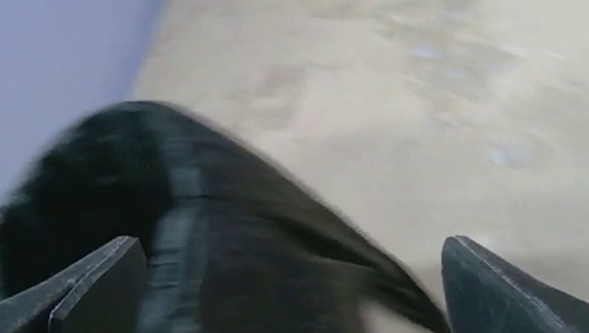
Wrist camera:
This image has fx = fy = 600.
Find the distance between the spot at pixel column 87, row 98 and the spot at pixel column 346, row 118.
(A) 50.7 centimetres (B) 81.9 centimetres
A
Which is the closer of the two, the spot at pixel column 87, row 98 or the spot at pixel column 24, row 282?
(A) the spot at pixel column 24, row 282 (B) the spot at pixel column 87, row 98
A
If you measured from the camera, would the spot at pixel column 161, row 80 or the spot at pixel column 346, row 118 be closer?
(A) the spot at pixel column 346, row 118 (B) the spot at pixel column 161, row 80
A
